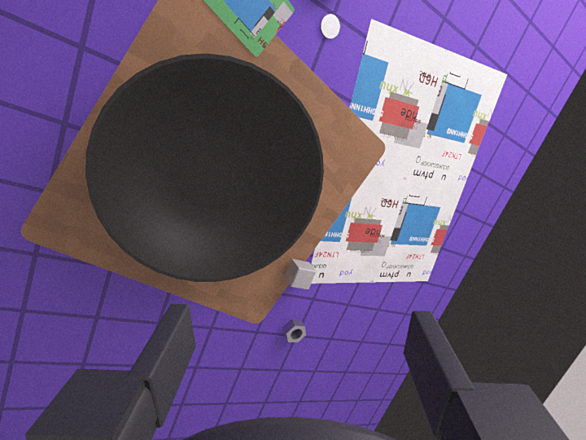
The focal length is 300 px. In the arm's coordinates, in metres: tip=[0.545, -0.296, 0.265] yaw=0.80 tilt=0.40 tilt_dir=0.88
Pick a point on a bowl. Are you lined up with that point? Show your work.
Bowl: at (204, 167)
Where the gripper would land: (214, 176)
Error right in the image ≈ -0.008 m
Error up in the image ≈ 0.010 m
Image right, in the arm's axes = (cos(yaw), sin(yaw)) = (cos(0.80), sin(0.80)) = (0.697, 0.717)
Image up, in the arm's axes = (-sin(yaw), cos(yaw)) = (-0.717, 0.697)
Move = error right × image right + error up × image up = -0.008 × (0.697, 0.717) + 0.010 × (-0.717, 0.697) = (-0.013, 0.001) m
New position = tip + move = (0.545, -0.296) + (-0.013, 0.001) = (0.532, -0.295) m
Length of the move = √((-0.013)² + 0.001²) = 0.013 m
Lined up (within 0.02 m)? 0.013 < 0.02, so yes
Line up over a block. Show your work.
Block: at (299, 274)
Where the gripper would land: (214, 176)
Error right in the image ≈ 0.082 m
Error up in the image ≈ -0.115 m
Image right, in the arm's axes = (cos(yaw), sin(yaw)) = (cos(0.80), sin(0.80)) = (0.697, 0.717)
Image up, in the arm's axes = (-sin(yaw), cos(yaw)) = (-0.717, 0.697)
Move = error right × image right + error up × image up = 0.082 × (0.697, 0.717) + (-0.115) × (-0.717, 0.697) = (0.140, -0.021) m
New position = tip + move = (0.545, -0.296) + (0.140, -0.021) = (0.685, -0.317) m
Length of the move = √(0.140² + (-0.021)²) = 0.142 m
Lined up already (within 0.02 m)? 0.142 ≥ 0.02, so no
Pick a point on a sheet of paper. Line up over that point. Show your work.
Sheet of paper: at (417, 162)
Where the gripper would land: (214, 176)
Error right in the image ≈ 0.250 m
Error up in the image ≈ -0.003 m
Image right, in the arm's axes = (cos(yaw), sin(yaw)) = (cos(0.80), sin(0.80)) = (0.697, 0.717)
Image up, in the arm's axes = (-sin(yaw), cos(yaw)) = (-0.717, 0.697)
Move = error right × image right + error up × image up = 0.250 × (0.697, 0.717) + (-0.003) × (-0.717, 0.697) = (0.176, 0.177) m
New position = tip + move = (0.545, -0.296) + (0.176, 0.177) = (0.721, -0.119) m
Length of the move = √(0.176² + 0.177²) = 0.250 m
Lined up already (within 0.02 m)? 0.250 ≥ 0.02, so no
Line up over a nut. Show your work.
Nut: at (296, 333)
Where the gripper would land: (214, 176)
Error right in the image ≈ 0.087 m
Error up in the image ≈ -0.221 m
Image right, in the arm's axes = (cos(yaw), sin(yaw)) = (cos(0.80), sin(0.80)) = (0.697, 0.717)
Image up, in the arm's axes = (-sin(yaw), cos(yaw)) = (-0.717, 0.697)
Move = error right × image right + error up × image up = 0.087 × (0.697, 0.717) + (-0.221) × (-0.717, 0.697) = (0.219, -0.092) m
New position = tip + move = (0.545, -0.296) + (0.219, -0.092) = (0.764, -0.388) m
Length of the move = √(0.219² + (-0.092)²) = 0.238 m
Lined up already (within 0.02 m)? 0.238 ≥ 0.02, so no
